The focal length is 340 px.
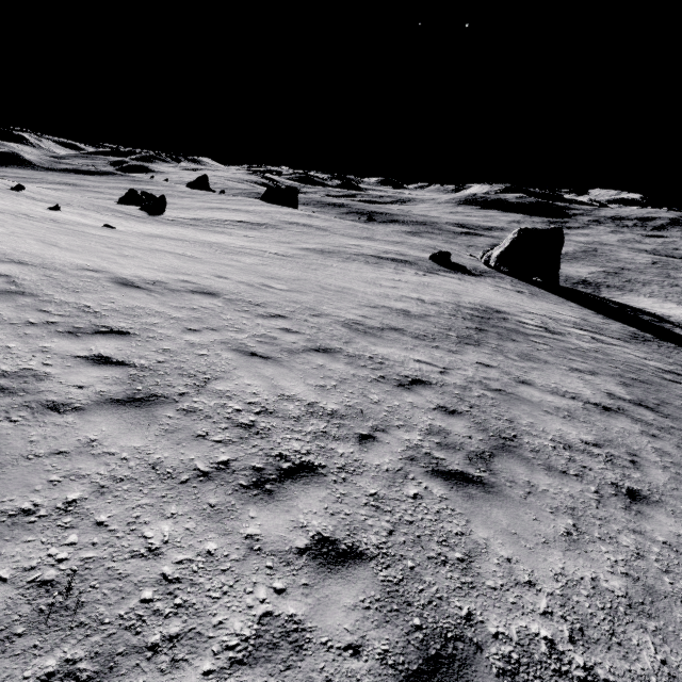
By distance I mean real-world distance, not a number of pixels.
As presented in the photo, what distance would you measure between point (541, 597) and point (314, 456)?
9.23 feet

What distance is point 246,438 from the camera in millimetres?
4312

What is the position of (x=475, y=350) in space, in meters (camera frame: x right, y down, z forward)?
(4.57, 0.31, 11.57)

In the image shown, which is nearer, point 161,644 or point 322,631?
point 161,644

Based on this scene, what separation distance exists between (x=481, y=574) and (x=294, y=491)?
212 cm

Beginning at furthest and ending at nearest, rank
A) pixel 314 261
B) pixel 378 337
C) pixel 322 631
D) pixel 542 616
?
pixel 314 261 > pixel 378 337 > pixel 542 616 > pixel 322 631

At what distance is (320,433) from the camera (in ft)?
16.1

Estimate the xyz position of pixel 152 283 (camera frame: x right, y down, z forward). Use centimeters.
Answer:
(-505, -153, 915)

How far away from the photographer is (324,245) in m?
33.7

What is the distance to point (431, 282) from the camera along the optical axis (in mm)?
23578

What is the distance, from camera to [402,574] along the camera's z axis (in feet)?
10.7

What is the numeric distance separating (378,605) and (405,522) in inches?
40.3

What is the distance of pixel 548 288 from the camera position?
35906mm

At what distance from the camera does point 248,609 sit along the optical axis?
2613 millimetres

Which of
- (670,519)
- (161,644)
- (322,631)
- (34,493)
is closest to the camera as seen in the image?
(161,644)

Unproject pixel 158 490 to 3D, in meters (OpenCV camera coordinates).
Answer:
(-1.75, 1.44, 3.27)

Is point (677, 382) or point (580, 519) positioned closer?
point (580, 519)

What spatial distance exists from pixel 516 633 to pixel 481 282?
29.9m

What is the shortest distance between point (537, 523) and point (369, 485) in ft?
7.83

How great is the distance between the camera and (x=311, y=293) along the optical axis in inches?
532

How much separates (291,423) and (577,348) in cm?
1534

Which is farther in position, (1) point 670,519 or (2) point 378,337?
(2) point 378,337

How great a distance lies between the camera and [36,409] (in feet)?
12.1
